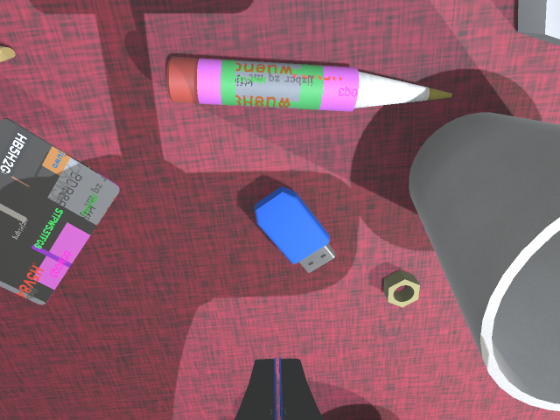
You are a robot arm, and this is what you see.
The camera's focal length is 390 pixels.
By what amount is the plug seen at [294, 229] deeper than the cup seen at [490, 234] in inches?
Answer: 3.0 in
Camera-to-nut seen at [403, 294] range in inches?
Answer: 8.2 in
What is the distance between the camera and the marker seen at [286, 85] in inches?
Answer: 5.7 in
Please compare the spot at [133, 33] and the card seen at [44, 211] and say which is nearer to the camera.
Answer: The spot at [133, 33]
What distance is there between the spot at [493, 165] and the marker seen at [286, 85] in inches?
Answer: 3.0 in
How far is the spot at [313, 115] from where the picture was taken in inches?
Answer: 6.5 in
